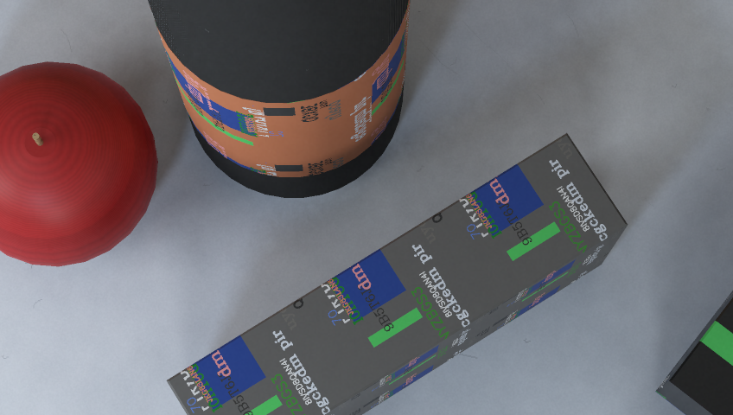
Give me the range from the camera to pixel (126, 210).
about 76.9 centimetres
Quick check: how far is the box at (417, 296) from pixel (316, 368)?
about 4.4 centimetres
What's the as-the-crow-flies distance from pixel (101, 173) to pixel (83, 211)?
about 1.6 centimetres
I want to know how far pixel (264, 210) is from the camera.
about 82.1 centimetres
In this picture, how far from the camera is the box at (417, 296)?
about 72.7 centimetres
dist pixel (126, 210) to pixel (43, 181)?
about 3.5 centimetres
